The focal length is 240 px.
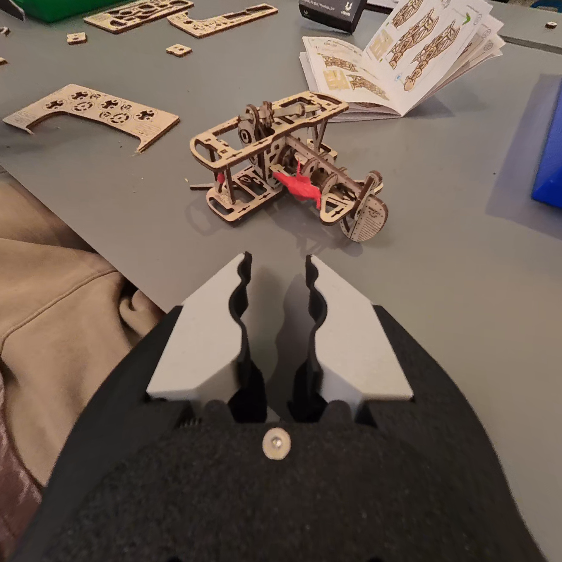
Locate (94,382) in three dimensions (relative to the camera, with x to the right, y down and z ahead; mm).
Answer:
(-117, 64, 147)

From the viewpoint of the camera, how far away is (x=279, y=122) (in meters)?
0.169

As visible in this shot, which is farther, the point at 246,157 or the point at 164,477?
the point at 246,157

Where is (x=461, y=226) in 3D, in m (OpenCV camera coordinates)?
(0.141, -0.043, 0.184)

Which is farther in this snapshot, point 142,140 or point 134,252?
point 142,140

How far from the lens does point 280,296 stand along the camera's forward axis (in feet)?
0.517

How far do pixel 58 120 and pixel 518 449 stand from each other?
0.464m

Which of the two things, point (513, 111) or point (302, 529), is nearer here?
point (302, 529)

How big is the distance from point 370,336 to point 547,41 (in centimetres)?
57.4

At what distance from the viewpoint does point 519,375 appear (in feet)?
0.436

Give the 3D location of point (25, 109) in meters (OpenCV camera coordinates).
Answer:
(-0.283, -0.189, 0.261)

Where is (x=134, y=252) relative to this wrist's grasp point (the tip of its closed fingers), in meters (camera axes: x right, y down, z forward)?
(-0.108, -0.006, 0.023)

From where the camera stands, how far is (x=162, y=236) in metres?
0.181

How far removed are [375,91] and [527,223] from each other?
19.7 cm

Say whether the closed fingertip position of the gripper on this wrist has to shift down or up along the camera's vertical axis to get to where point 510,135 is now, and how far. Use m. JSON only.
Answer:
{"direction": "up", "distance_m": 0.131}

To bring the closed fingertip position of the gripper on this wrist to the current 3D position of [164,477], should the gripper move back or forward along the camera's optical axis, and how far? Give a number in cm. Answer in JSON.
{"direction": "back", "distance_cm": 10.7}

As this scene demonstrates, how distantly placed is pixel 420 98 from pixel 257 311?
27.4 cm

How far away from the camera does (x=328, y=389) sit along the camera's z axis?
7.0 centimetres

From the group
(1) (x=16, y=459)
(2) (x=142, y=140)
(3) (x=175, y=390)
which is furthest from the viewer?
(2) (x=142, y=140)

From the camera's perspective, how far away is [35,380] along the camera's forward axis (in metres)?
0.147

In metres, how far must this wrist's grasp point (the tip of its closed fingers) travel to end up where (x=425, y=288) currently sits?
0.101

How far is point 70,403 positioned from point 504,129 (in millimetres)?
437

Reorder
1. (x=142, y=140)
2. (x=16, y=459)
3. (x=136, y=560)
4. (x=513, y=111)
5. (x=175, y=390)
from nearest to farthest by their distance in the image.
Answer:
(x=136, y=560)
(x=175, y=390)
(x=16, y=459)
(x=142, y=140)
(x=513, y=111)

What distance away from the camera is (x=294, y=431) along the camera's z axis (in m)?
0.052

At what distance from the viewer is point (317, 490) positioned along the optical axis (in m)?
0.043

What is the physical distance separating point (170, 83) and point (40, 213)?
217 millimetres

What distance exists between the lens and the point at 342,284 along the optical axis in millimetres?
106
